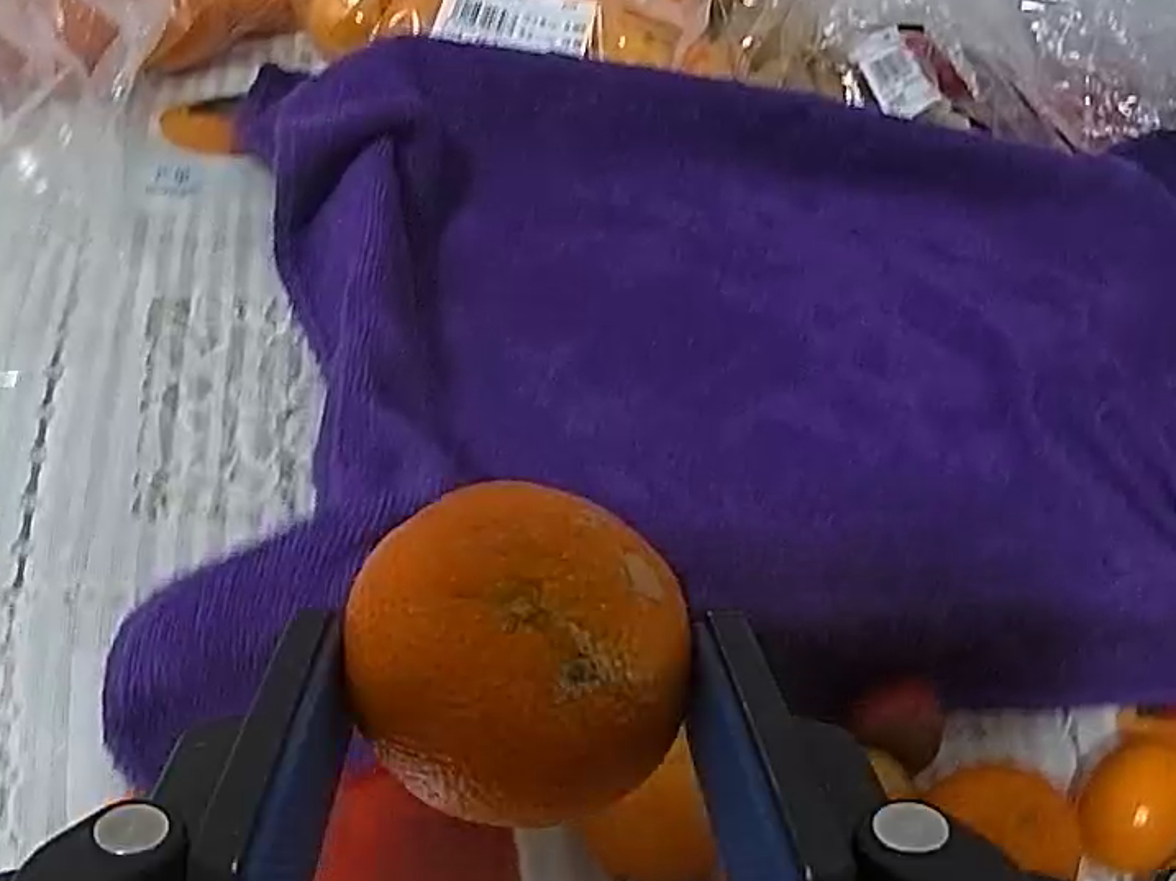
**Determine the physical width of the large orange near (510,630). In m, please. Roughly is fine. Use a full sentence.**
The real width of the large orange near (510,630) is roughly 0.04 m.

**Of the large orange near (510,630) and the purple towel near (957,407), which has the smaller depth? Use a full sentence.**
Of the large orange near (510,630) and the purple towel near (957,407), the lower depth value goes to the large orange.

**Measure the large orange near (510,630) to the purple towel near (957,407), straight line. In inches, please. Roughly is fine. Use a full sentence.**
The purple towel near (957,407) lies at a distance from the large orange near (510,630) of about 9 in.

